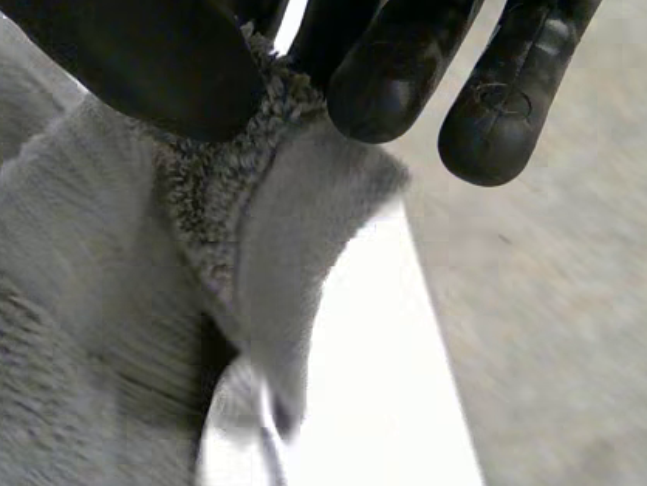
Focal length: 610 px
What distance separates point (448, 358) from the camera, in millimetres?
Roughly 677 mm.
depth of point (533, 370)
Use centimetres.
63.4 cm from the camera.
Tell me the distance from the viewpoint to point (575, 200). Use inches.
The camera is 26.2 in from point (575, 200).
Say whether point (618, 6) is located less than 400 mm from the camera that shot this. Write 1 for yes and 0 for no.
0
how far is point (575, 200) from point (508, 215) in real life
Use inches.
2.8 in or so.
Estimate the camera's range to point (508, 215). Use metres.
Somewhere near 0.698 m.
